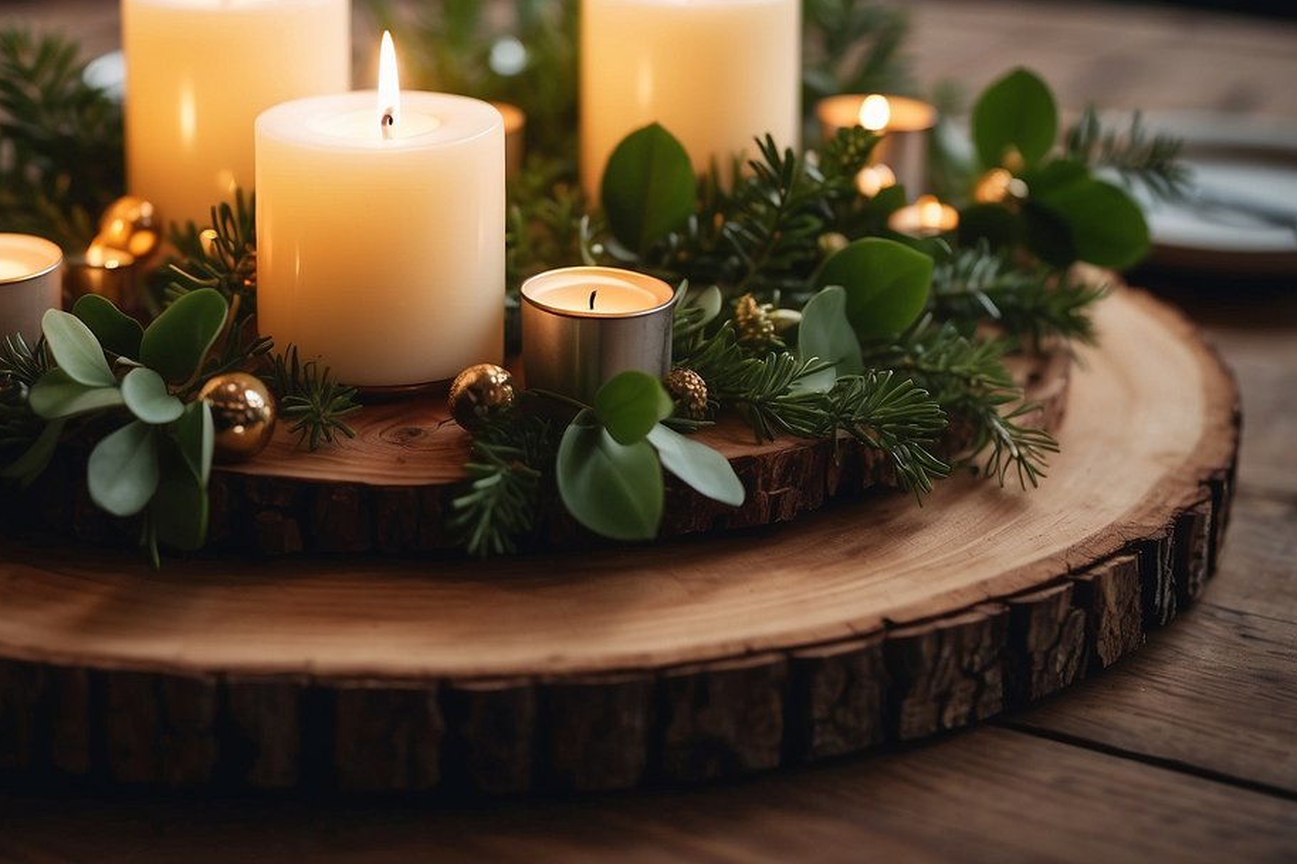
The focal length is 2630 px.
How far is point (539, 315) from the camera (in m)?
0.773
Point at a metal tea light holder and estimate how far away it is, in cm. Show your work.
Location: (595, 328)
Endpoints: (524, 341), (673, 312)
Apparent size = √((673 - 524)² + (341 - 312)²) = 152 px
Actual size ≈ 4.5 cm
Distance = focal length · actual size / apparent size = 2630 · 4.5 / 152 = 77.9 cm
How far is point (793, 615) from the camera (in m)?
0.736
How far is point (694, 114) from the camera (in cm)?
87.9
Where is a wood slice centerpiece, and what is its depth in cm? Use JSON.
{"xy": [466, 627], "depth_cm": 72.8}
